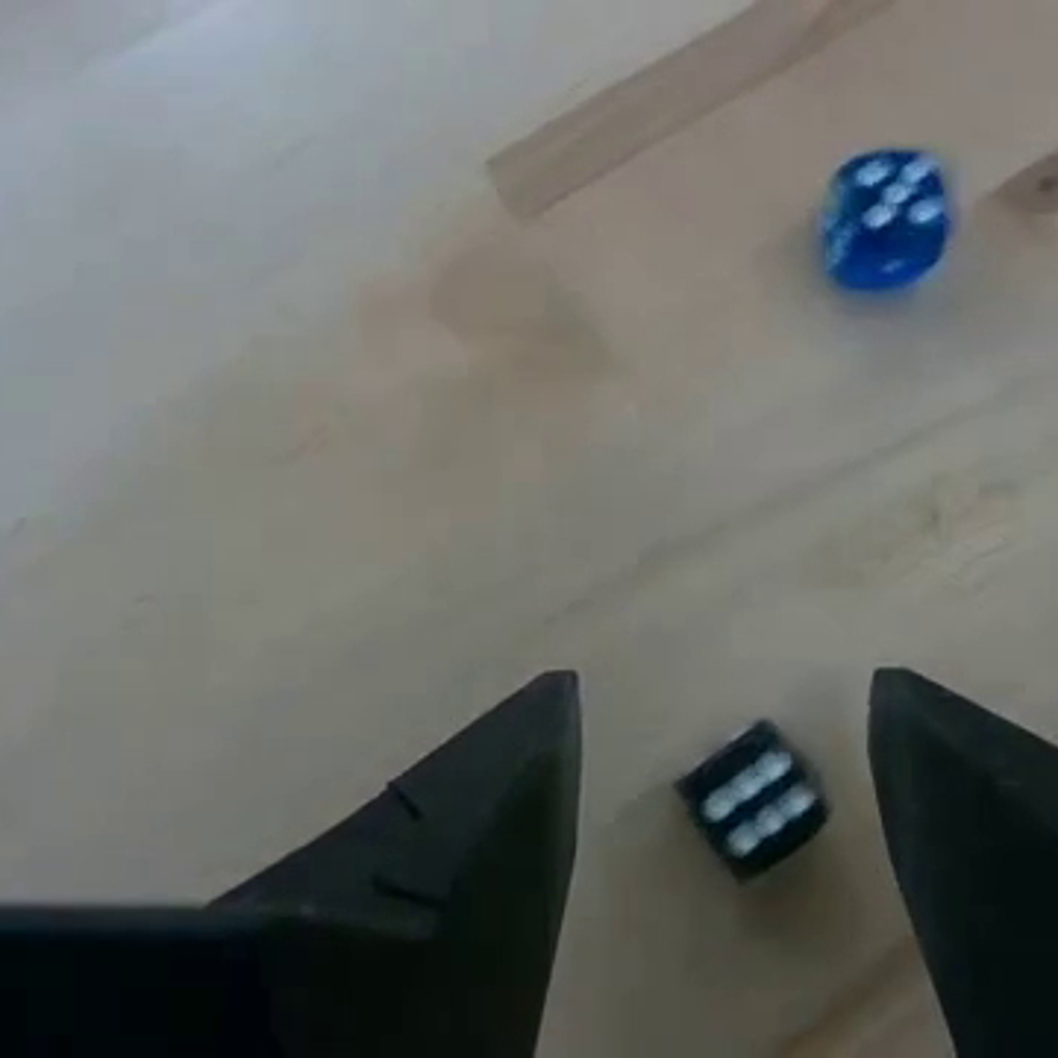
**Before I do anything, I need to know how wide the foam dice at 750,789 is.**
1.4 cm

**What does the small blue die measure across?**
1.7 cm

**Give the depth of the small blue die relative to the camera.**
12.1 cm

